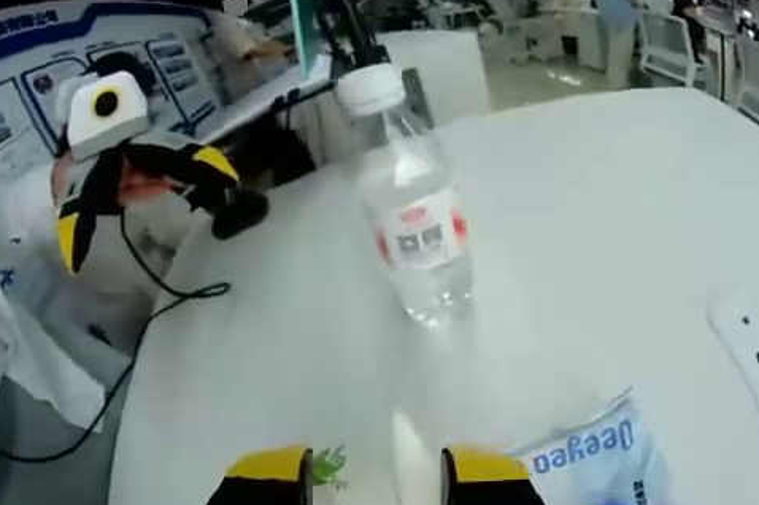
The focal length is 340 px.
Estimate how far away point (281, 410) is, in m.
0.240
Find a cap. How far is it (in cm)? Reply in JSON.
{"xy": [370, 89], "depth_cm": 12.9}
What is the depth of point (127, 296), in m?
0.582
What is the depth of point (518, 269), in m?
0.253
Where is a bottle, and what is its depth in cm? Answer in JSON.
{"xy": [399, 165], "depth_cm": 15.5}
